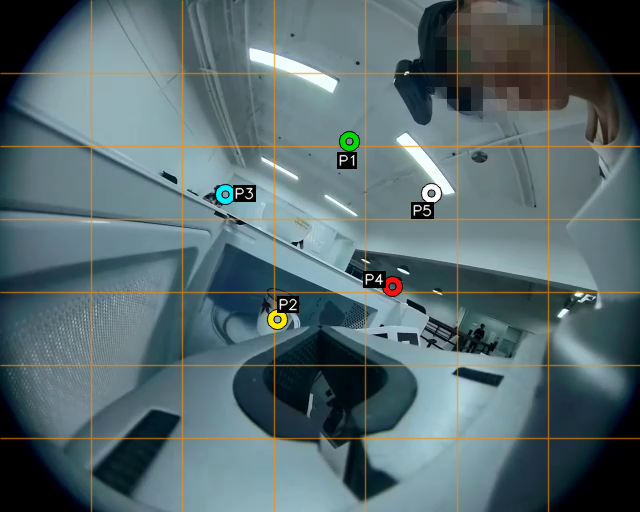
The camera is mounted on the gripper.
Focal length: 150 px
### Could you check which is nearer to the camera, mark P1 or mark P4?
Mark P1.

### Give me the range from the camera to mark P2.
26 cm.

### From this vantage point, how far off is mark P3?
436 cm.

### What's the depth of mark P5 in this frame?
287 cm.

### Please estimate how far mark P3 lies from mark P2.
551 cm.

